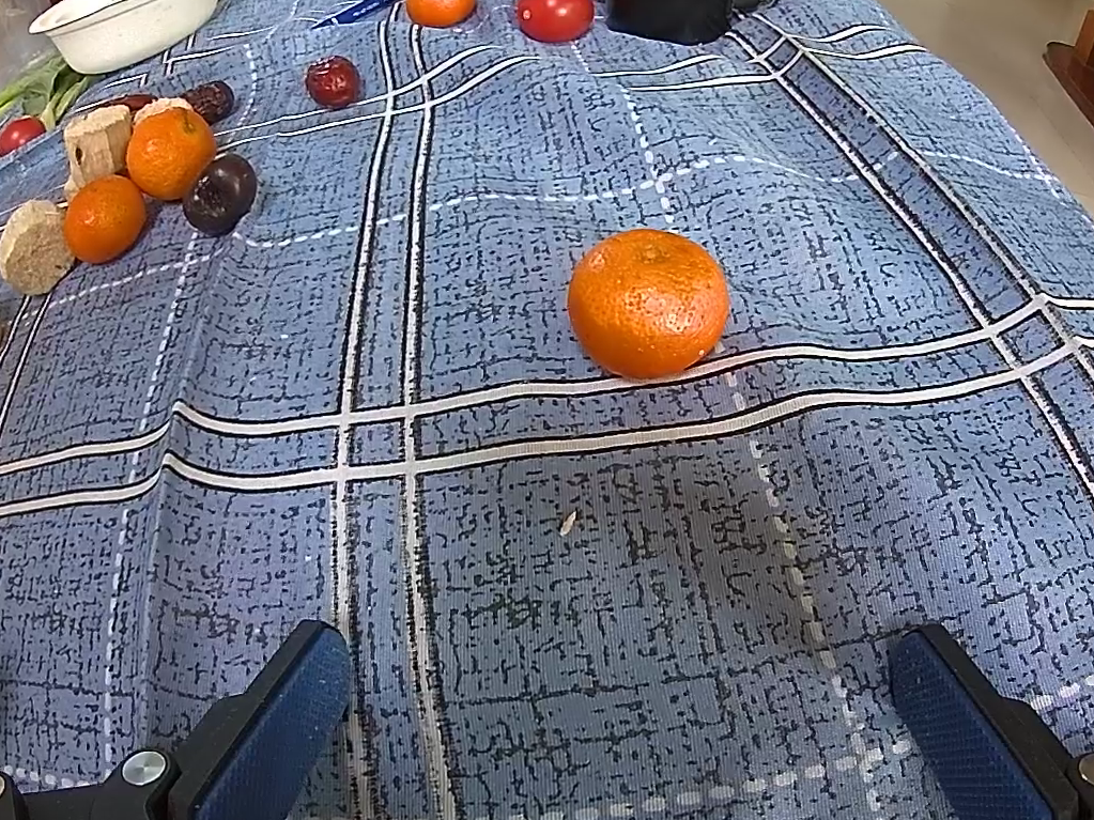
Switching this landscape shot to portrait by rotating it 90 degrees to the left, is the orange at (x=645, y=299) above or below the dark round fruit at (x=224, y=194)?
above
Dragging a cursor across the photo from the right edge to the left edge, which would it pass first, the dark round fruit at (x=224, y=194) or the orange at (x=645, y=299)?
the orange
